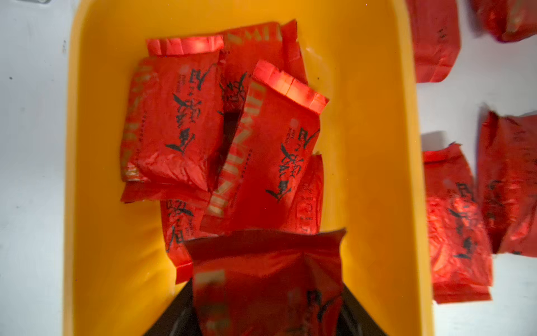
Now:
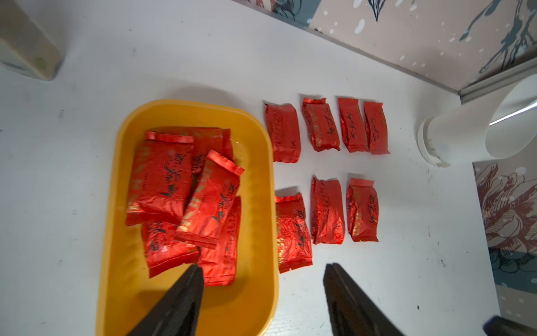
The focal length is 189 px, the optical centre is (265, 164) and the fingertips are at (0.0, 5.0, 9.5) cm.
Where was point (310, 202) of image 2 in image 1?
[479, 165]
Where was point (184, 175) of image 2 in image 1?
[208, 110]
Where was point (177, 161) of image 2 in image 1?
[193, 83]
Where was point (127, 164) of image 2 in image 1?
[112, 96]
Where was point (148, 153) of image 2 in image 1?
[148, 75]
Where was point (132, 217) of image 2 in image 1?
[131, 188]
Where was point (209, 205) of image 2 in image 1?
[259, 170]
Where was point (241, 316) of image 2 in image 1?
out of view
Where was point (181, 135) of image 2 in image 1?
[201, 37]
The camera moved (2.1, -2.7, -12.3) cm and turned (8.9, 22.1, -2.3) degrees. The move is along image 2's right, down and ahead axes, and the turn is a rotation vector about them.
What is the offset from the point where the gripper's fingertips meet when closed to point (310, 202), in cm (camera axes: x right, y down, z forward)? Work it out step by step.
Same point in image 1: (479, 165)
Lens distortion: small
Corrected for the turn = (479, 165) rotated by (-8.9, -22.1, 2.3) degrees = (360, 196)
Parallax in x = 360 - 310 = 50 px
Pixels from centre = 360 - 265 = 95 px
Depth = (focal length * move right - pixels from centre * move ahead) / parallax = (189 * 2.1 - 95 * (-12.3)) / 50 = (396.9 - (-1168.5)) / 50 = 1565.4 / 50 = 31.3 cm
Right of the camera ~ 7.6 cm
Down from the camera ~ 5.9 cm
Offset = (right, down, depth) - fingertips = (7.6, 5.9, 31.3) - (0.0, 5.0, 9.5) = (7.6, 0.9, 21.8) cm
Would closing now pinch that exact spot? no
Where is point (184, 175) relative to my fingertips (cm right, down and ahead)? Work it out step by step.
Same point in image 1: (208, 110)
Lens distortion: small
Corrected for the turn = (208, 110) rotated by (-8.9, -22.1, 2.3) degrees = (119, 128)
Parallax in x = 119 - 184 = -65 px
Pixels from centre = 119 - 265 = -146 px
Depth = (focal length * move right - pixels from centre * move ahead) / parallax = (189 * 2.1 - (-146) * (-12.3)) / (-65) = (396.9 - 1795.8) / (-65) = -1398.9 / (-65) = 21.5 cm
Right of the camera = (x - centre x) * depth / focal length = (184 - 265) * 21.5 / 189 = -9.2 cm
Down from the camera = (y - centre y) * depth / focal length = (175 - 164) * 21.5 / 189 = 1.3 cm
Offset = (right, down, depth) - fingertips = (-9.2, 1.3, 21.5) - (0.0, 5.0, 9.5) = (-9.2, -3.7, 12.0) cm
Would closing now pinch that exact spot? no
